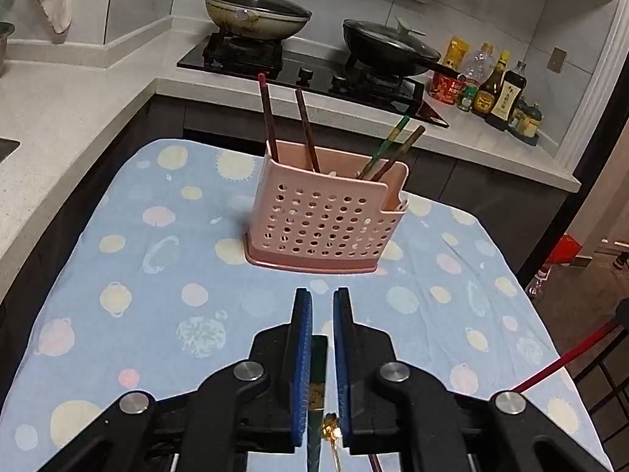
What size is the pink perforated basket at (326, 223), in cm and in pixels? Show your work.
Actual size ≈ 15.7 cm
Edges: (317, 272), (337, 150)
Size in the image = sqrt((337 - 317)^2 + (272 - 150)^2) = 124 px
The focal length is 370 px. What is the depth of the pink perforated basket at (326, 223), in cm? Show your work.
Depth = focal length * actual size / size in the image = 370 * 15.7 / 124 = 46.8 cm
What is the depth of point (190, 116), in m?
0.812
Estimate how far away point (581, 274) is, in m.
2.195
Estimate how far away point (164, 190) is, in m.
0.518
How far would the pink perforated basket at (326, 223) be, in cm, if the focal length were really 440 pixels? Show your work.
Depth = focal length * actual size / size in the image = 440 * 15.7 / 124 = 55.7 cm
